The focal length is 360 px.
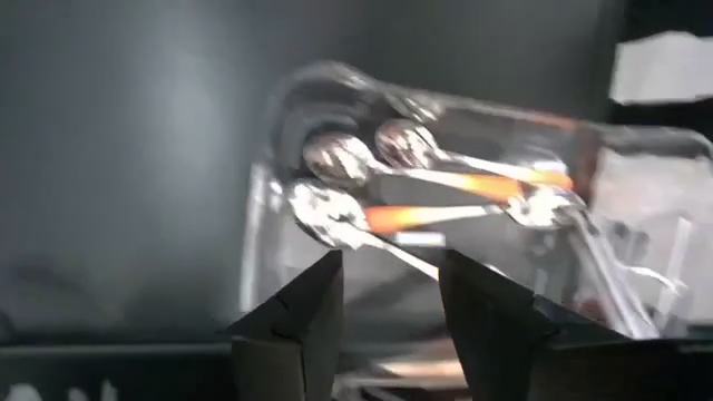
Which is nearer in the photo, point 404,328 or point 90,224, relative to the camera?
point 90,224

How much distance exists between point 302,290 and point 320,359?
0.56 inches

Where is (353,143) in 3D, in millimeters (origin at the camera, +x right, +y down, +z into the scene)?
(-5, -46, 274)

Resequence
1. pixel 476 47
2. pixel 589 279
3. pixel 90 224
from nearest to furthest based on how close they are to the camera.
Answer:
pixel 90 224
pixel 476 47
pixel 589 279

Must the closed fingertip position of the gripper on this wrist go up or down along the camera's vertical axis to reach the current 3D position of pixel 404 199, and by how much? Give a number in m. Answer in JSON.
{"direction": "up", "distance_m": 0.022}

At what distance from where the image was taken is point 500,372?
0.231ft

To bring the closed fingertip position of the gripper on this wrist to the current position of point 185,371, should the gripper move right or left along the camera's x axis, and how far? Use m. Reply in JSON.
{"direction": "left", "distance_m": 0.027}

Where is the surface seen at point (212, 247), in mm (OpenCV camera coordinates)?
(-110, 33, 268)

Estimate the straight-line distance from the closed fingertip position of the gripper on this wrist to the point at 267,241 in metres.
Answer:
0.18

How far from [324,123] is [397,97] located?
59 mm

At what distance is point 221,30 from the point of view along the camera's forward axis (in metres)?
0.24

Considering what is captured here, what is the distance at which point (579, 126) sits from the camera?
1.011 ft

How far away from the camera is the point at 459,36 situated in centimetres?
27.6

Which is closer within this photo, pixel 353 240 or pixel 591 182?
pixel 353 240

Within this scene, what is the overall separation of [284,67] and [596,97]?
261 mm

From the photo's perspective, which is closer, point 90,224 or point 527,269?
point 90,224

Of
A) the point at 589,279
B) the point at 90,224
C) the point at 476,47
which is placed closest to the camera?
the point at 90,224

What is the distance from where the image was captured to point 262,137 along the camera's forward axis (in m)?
0.26

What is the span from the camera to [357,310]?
298 mm

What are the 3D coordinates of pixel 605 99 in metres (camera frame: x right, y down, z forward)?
(0.211, -0.090, 0.308)

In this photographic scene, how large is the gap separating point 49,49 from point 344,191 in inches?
8.33

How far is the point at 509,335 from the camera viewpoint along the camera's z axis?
0.07 m

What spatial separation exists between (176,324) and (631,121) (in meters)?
0.41

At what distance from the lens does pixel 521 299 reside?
73mm

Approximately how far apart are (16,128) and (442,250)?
0.31 m

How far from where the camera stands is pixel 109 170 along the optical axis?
0.806ft

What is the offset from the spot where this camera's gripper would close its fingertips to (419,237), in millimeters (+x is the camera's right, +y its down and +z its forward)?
(39, 9, 187)
